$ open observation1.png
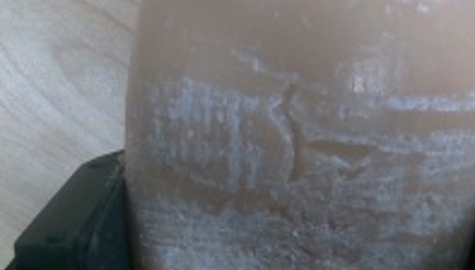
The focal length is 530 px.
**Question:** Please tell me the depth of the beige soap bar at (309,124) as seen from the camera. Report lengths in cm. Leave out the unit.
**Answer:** 6.6

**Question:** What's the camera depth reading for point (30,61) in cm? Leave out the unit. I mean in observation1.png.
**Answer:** 11.6

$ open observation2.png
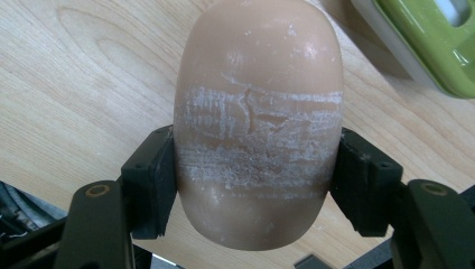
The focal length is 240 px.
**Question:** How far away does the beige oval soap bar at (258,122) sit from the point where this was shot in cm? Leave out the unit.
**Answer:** 6.8

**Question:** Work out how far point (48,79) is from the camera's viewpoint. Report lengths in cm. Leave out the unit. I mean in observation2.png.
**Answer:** 13.7

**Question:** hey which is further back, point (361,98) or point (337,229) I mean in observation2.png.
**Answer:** point (337,229)

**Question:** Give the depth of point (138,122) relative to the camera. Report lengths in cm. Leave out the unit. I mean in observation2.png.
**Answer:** 15.0

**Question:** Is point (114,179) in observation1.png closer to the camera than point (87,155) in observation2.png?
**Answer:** yes

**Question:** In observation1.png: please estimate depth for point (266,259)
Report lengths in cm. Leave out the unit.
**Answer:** 7.2

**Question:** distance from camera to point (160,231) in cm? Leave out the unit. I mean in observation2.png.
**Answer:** 7.2

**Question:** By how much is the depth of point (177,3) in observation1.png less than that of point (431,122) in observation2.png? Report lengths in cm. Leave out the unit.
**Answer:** 8.4

